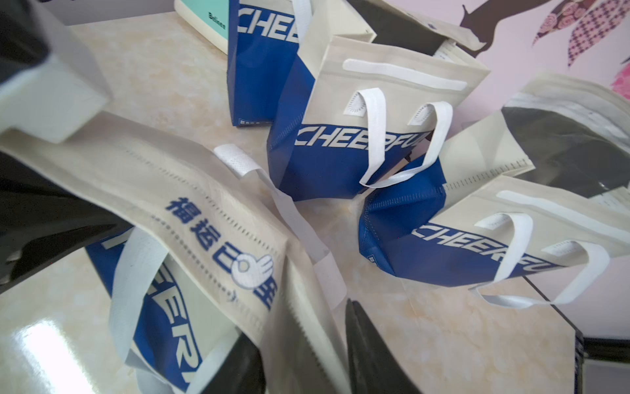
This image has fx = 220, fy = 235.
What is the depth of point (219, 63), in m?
0.499
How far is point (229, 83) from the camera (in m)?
0.349
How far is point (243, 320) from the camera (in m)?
0.074
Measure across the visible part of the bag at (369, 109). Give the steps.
Physical size ≈ 19.4 cm
Edges: (287, 79), (444, 138)
Size in pixels = sqrt((444 - 287)^2 + (138 - 79)^2) = 168 px
